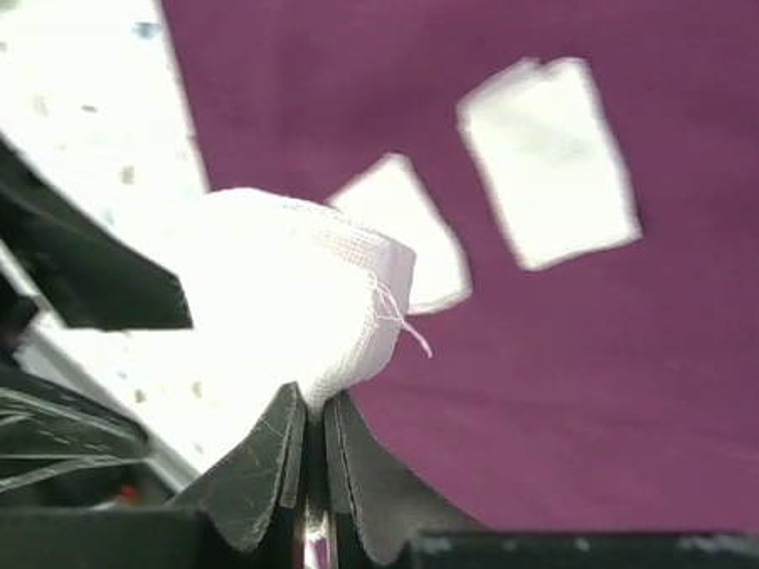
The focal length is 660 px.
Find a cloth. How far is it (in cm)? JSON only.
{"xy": [652, 382], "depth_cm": 24.5}
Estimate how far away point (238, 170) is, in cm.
35.9
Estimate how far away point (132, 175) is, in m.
0.448
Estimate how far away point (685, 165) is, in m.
0.209
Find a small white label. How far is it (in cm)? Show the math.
Position in the image: (539, 138)
Endpoints: (512, 67), (581, 253)
Span in the image = √((581 - 512)² + (253 - 67)²) = 198 px
Actual span ≈ 7.2 cm
Depth = focal length · actual span / span in the image = 660 · 7.2 / 198 = 24.0 cm
